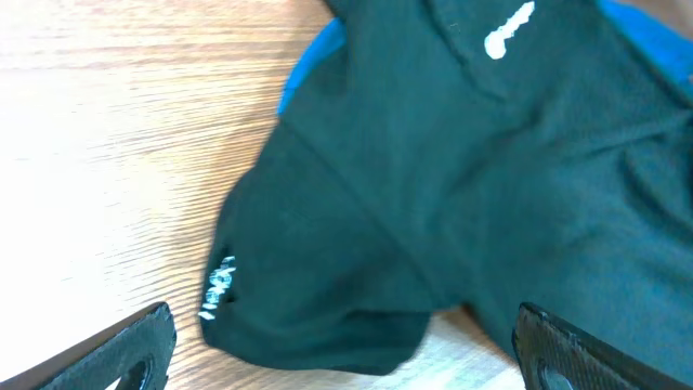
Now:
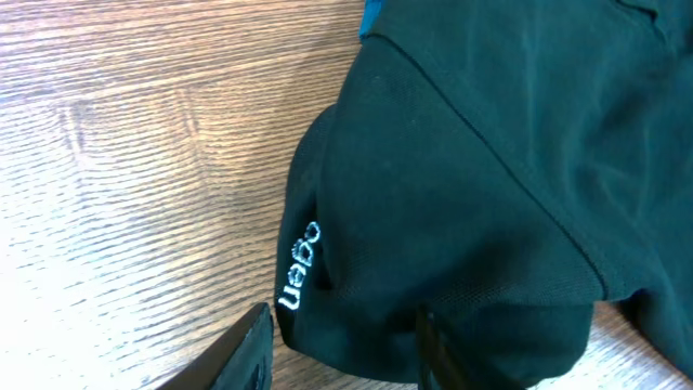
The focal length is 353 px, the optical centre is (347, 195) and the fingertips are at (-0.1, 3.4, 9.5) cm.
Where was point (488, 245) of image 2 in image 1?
[355, 272]
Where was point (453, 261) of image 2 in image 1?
[327, 284]
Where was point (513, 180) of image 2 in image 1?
[379, 227]
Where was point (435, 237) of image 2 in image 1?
[316, 268]
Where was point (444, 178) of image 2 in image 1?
[325, 225]
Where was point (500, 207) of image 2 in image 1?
[365, 245]
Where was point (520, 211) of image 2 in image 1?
[379, 248]
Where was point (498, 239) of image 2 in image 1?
[362, 268]
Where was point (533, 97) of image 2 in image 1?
[399, 166]
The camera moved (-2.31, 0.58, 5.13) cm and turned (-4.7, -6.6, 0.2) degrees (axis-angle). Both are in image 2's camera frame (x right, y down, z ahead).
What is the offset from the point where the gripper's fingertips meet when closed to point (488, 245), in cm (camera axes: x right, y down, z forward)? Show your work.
Match in image 1: (355, 272)
Lens distortion: small
Corrected for the turn = (355, 272) rotated by (4.7, 6.6, -0.2) degrees = (396, 243)
Disparity in x = 396 - 488 = -92 px
Pixels from centre = 396 - 347 = 49 px
Depth = (focal length * move right - pixels from centre * move ahead) / disparity = (353 * (-2.31) - 49 * 5.13) / (-92) = (-815.43 - 251.37) / (-92) = -1066.8 / (-92) = 11.6 cm
Right of the camera = (x - centre x) * depth / focal length = (488 - 347) * 11.6 / 353 = 4.6 cm
Down from the camera = (y - centre y) * depth / focal length = (245 - 195) * 11.6 / 353 = 1.6 cm
From the fingertips = (right, down, depth) - fingertips = (4.6, 1.6, 11.6) - (-0.1, 3.4, 9.5) = (4.7, -1.8, 2.1) cm
Between the fingers? no
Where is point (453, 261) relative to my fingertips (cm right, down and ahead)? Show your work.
Match in image 1: (327, 284)
Lens distortion: small
Corrected for the turn = (327, 284) rotated by (4.7, 6.6, -0.2) degrees = (368, 254)
Disparity in x = 368 - 453 = -85 px
Pixels from centre = 368 - 347 = 21 px
Depth = (focal length * move right - pixels from centre * move ahead) / disparity = (353 * (-2.31) - 21 * 5.13) / (-85) = (-815.43 - 107.73) / (-85) = -923.16 / (-85) = 10.9 cm
Right of the camera = (x - centre x) * depth / focal length = (453 - 347) * 10.9 / 353 = 3.3 cm
Down from the camera = (y - centre y) * depth / focal length = (261 - 195) * 10.9 / 353 = 2.0 cm
From the fingertips = (right, down, depth) - fingertips = (3.3, 2.0, 10.9) - (-0.1, 3.4, 9.5) = (3.4, -1.4, 1.4) cm
Between the fingers? no
